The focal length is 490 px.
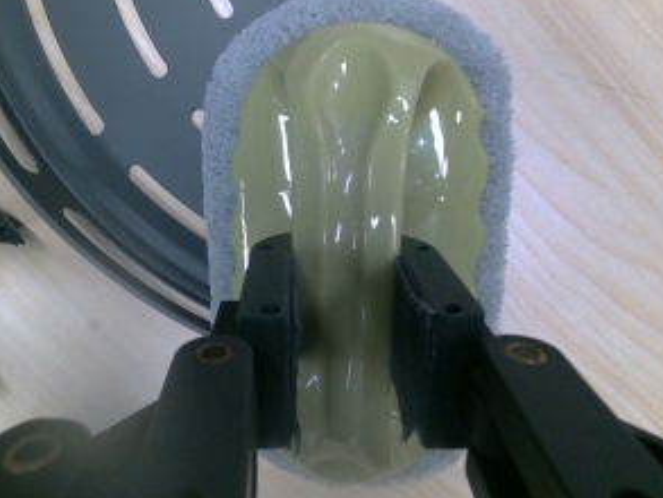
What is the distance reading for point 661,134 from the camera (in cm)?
23.5

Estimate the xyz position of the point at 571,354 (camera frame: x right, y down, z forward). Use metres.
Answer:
(0.118, 0.052, 0.251)

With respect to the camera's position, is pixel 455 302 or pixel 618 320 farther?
pixel 618 320

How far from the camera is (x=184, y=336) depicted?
24.4 centimetres

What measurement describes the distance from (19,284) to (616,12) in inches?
12.19

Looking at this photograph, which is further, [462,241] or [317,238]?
[462,241]

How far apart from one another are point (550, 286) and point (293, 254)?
18.5 cm

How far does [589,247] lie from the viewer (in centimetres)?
24.3

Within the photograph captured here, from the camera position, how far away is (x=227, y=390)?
6.4cm

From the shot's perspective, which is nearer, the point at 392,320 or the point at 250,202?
the point at 392,320

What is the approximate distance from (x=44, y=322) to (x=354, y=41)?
22.5 cm

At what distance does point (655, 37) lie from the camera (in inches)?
8.93

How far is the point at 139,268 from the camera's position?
0.237 m

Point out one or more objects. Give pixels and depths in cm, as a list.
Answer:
- tray (46, 123): 22.4 cm

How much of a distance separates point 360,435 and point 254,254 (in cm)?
4.5

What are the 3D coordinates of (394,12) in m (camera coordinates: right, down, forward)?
(0.015, -0.056, 0.116)

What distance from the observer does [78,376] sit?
24.7 centimetres

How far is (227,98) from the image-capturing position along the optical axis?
0.385ft
